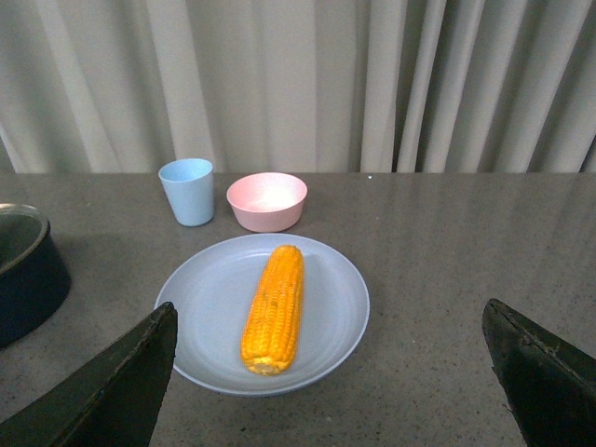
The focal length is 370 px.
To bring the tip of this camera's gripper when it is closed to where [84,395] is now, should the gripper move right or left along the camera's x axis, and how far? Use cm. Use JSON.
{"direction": "left", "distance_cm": 4.6}

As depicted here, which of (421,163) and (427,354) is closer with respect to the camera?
(427,354)

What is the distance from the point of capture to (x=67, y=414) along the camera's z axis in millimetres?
62

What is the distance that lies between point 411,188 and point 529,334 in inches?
23.96

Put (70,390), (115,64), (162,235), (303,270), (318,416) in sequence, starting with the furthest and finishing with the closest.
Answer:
1. (115,64)
2. (162,235)
3. (303,270)
4. (318,416)
5. (70,390)

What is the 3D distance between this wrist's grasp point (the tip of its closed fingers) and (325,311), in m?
0.315

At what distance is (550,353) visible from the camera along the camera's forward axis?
2.98 inches

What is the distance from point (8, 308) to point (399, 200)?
54.4 cm

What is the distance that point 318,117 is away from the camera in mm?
653

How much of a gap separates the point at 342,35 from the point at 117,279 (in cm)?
48.9

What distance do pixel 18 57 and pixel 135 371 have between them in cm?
78.1

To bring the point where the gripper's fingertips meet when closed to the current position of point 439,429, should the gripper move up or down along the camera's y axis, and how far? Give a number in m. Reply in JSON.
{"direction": "down", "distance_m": 0.145}

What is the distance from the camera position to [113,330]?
1.306 ft

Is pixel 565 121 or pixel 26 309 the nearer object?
pixel 26 309

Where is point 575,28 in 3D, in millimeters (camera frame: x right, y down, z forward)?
(416, -299, 551)

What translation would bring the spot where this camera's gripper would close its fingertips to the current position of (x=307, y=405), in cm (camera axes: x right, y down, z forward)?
(0.1, 13.3, 22.2)

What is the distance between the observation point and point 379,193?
2.137 ft

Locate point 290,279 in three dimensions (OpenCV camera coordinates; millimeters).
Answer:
(-8, 55, 392)

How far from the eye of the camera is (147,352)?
0.082m

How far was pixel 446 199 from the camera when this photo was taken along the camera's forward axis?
2.063 ft

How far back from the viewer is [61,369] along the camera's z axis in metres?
0.357

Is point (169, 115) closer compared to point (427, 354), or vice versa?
point (427, 354)

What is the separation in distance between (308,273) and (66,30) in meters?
0.538

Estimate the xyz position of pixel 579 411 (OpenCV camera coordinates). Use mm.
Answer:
(53, 35, 70)

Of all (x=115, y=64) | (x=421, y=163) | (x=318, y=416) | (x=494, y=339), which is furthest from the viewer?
(x=421, y=163)

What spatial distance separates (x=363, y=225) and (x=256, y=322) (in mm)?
273

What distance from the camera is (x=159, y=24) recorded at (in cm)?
56.7
